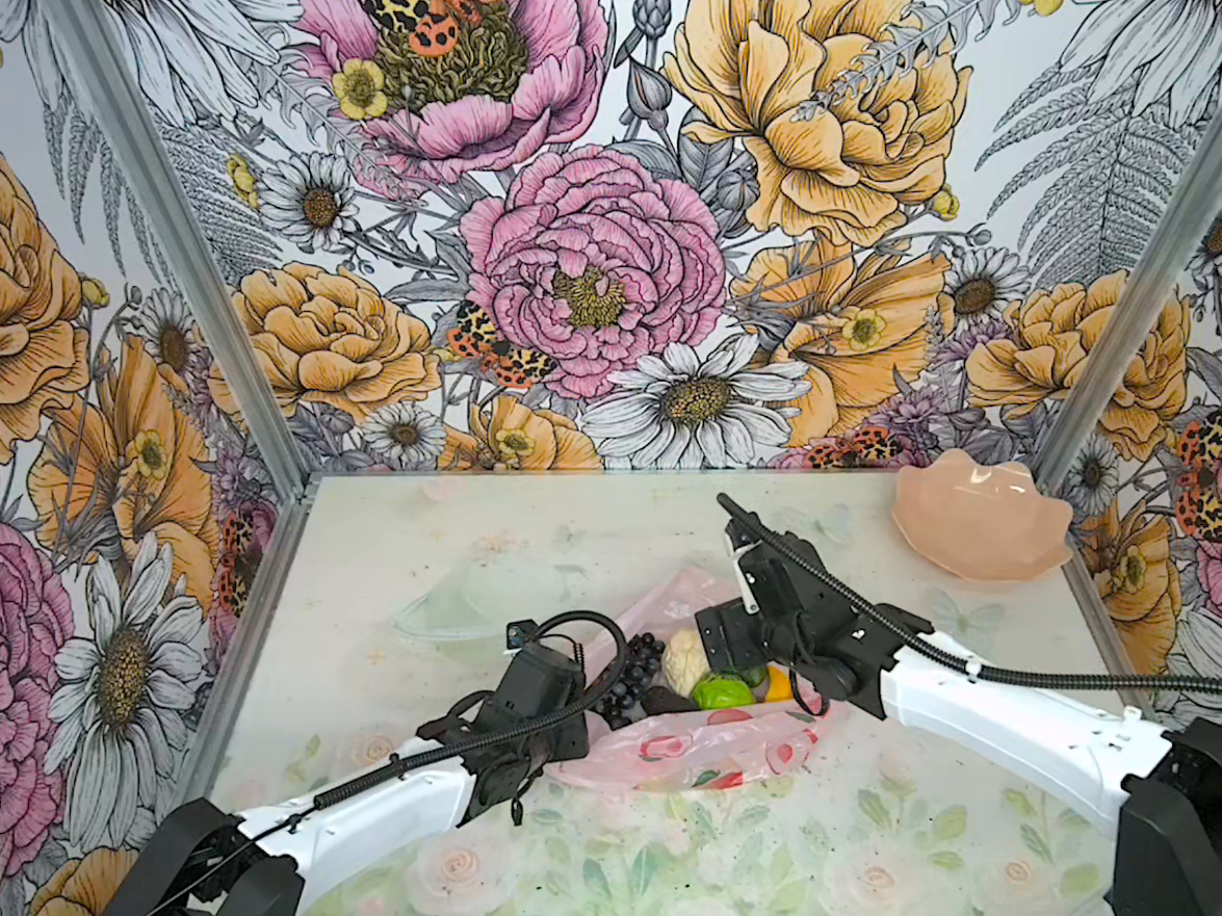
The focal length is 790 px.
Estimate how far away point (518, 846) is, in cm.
87.5
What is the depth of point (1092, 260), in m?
1.01
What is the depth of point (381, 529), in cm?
117.7
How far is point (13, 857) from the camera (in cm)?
71.3
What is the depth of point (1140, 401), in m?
1.06
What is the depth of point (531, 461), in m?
1.27
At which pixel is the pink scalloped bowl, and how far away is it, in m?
(981, 522), 1.138 m
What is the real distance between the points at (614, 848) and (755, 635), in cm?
30.3
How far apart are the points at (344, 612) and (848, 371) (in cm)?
78.1
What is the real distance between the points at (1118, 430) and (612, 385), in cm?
71.9
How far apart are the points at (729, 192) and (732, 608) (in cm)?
51.1
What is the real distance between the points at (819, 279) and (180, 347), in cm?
80.9
